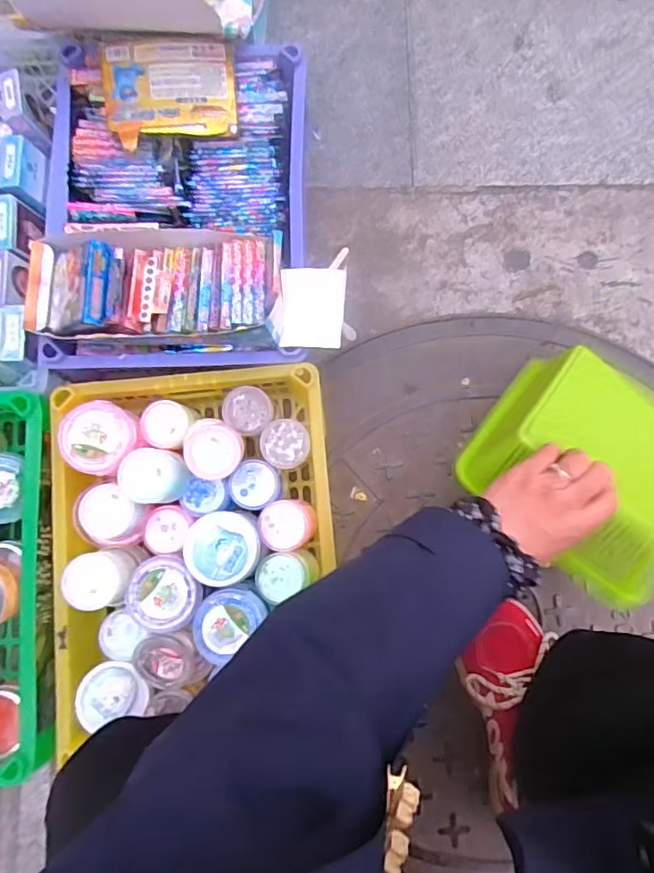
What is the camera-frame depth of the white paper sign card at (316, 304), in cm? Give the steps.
Edge pixels: (312, 267), (312, 348)
Real span parallel to the image plane ≈ 8.7 cm
Span in pixels = 348 - 267 = 81 px
Focal length ≈ 550 px
Depth = focal length * real span / span in pixels = 550 * 8.7 / 81 = 59.1 cm
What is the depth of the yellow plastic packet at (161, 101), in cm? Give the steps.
Edge pixels: (103, 94), (236, 94)
Real span parallel to the image plane ≈ 15.4 cm
Span in pixels = 236 - 103 = 133 px
Depth = focal length * real span / span in pixels = 550 * 15.4 / 133 = 63.7 cm
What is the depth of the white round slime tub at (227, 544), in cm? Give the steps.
Edge pixels: (182, 548), (262, 548)
Real span parallel to the image plane ≈ 8.0 cm
Span in pixels = 262 - 182 = 80 px
Depth = focal length * real span / span in pixels = 550 * 8.0 / 80 = 55.0 cm
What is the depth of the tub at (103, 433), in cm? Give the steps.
Edge pixels: (56, 440), (140, 441)
Real span parallel to the image plane ≈ 8.8 cm
Span in pixels = sqrt((140 - 56)^2 + (441 - 440)^2) = 84 px
Depth = focal length * real span / span in pixels = 550 * 8.8 / 84 = 57.6 cm
